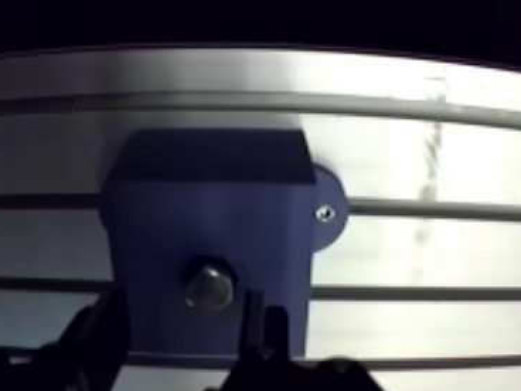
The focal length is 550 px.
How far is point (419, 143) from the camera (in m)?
0.248
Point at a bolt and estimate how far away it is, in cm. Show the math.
Pixel: (210, 286)
Edge pixels: (188, 281), (234, 296)
Size in the image = √((234 - 188)² + (296 - 281)²) = 48 px
True size ≈ 1.7 cm
Distance from the camera = focal length · true size / size in the image = 550 · 1.7 / 48 = 19.5 cm
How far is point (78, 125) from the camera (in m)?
0.239
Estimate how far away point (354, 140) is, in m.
0.246
